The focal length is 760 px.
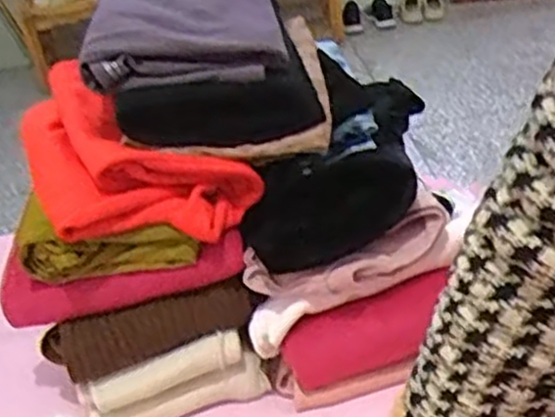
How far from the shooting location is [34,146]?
2.465 ft

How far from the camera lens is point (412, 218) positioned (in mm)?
714

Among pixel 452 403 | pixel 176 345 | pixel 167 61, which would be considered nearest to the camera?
pixel 452 403

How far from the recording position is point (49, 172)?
719 mm

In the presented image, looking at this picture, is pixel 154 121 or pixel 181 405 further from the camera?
pixel 181 405

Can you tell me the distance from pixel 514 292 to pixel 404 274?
378 mm

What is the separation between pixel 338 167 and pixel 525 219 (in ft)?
1.427

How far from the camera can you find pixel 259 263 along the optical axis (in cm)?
72.9

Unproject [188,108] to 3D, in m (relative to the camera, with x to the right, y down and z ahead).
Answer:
(-0.079, -0.090, 0.692)

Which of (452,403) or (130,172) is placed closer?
(452,403)

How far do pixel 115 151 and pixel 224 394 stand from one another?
0.270 metres

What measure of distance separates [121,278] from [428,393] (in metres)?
0.390

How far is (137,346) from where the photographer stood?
74.9 centimetres

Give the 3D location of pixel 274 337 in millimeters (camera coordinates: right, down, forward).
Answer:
(-2, 124, 735)

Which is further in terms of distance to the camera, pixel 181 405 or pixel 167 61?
pixel 181 405

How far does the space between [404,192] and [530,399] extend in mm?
348

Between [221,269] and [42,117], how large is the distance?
0.778 ft

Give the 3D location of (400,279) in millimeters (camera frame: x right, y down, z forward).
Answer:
(120, 69, 736)

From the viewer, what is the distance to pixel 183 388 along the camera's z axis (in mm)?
767

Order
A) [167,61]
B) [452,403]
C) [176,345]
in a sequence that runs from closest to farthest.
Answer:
[452,403] < [167,61] < [176,345]

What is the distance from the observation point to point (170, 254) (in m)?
0.725

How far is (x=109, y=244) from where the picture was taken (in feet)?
2.359

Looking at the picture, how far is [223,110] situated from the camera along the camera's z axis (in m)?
0.702
